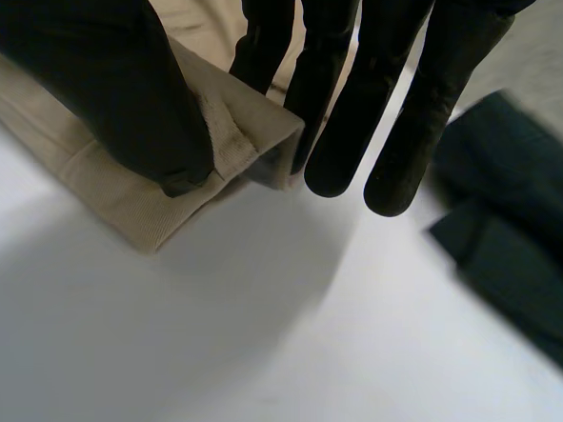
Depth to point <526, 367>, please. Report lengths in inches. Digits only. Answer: 7.6
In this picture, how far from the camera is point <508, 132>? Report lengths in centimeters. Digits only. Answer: 22.3
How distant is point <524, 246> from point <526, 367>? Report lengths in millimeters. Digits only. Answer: 63
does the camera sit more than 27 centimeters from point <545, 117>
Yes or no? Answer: Yes.
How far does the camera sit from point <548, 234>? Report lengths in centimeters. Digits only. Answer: 21.0
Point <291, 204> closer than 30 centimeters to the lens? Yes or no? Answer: Yes.
